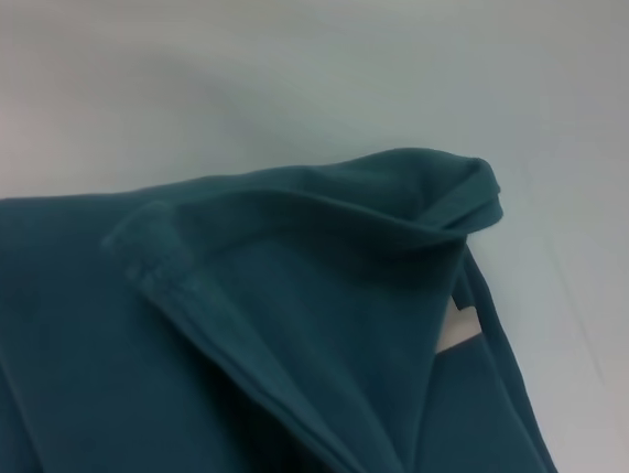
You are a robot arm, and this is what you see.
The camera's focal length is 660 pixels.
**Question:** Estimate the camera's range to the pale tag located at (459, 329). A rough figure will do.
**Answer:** 29 centimeters.

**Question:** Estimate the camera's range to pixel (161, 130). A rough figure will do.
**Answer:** 29 centimeters.

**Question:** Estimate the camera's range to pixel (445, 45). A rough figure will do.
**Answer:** 42 centimeters.

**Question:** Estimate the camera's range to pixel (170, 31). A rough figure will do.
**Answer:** 31 centimeters.

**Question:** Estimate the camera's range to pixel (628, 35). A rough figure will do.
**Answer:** 55 centimeters.

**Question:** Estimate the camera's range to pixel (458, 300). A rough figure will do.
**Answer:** 30 centimeters.

